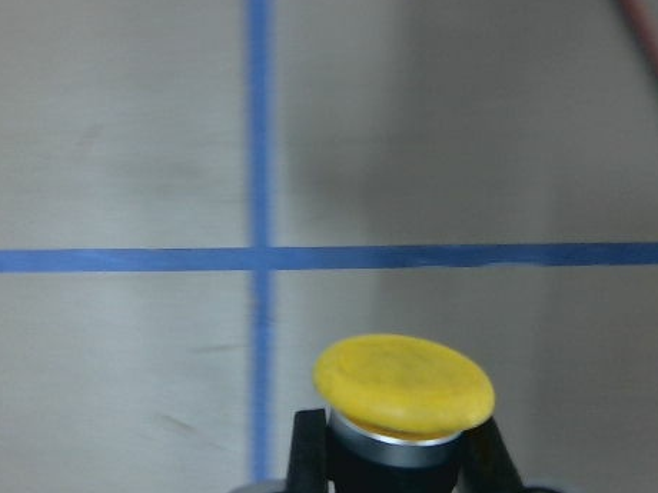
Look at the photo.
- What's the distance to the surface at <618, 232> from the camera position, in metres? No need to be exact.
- Roughly 0.28 metres
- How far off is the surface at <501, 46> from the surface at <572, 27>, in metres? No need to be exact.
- Roughly 0.03 metres
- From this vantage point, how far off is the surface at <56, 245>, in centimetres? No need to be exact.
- Roughly 28 centimetres
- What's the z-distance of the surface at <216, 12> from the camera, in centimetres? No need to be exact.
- Roughly 26 centimetres
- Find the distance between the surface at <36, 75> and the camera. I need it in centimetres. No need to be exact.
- Roughly 26 centimetres
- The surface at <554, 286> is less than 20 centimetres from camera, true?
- No
